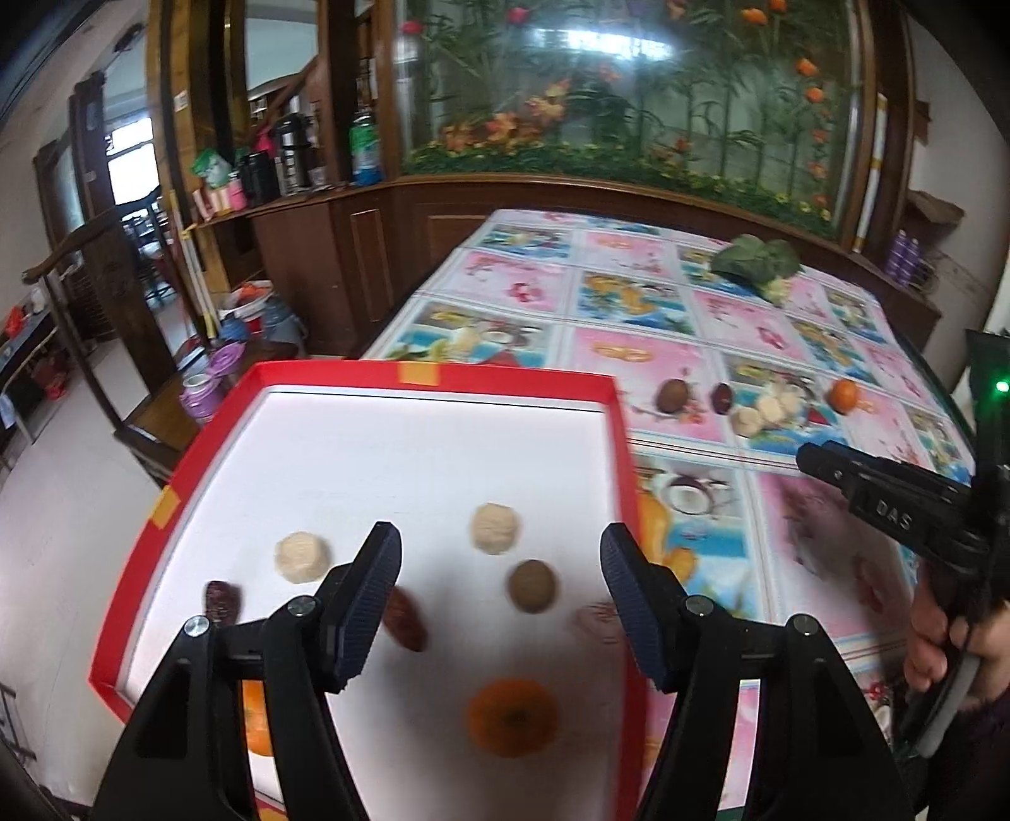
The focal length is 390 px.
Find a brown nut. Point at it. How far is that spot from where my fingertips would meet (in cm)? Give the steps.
Where the fingertips would meet: at (500, 528), depth: about 13.1 cm
Brown nut: at (532, 586), depth: about 14.8 cm
Forward = object depth - fingertip depth = 14.8 - 13.1 = 1.7 cm
Right of the fingertips: about 1.3 cm
Down from the fingertips: about 2.9 cm
Straight-line distance = sqrt(forward^2 + right^2 + down^2) = sqrt(1.7^2 + 1.3^2 + 2.9^2) = 3.6 cm
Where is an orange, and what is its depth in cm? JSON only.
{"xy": [513, 717], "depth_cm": 10.4}
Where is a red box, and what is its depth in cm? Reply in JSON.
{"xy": [617, 432], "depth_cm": 21.2}
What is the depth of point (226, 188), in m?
1.11
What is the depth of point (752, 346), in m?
0.34
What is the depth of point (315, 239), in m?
1.23
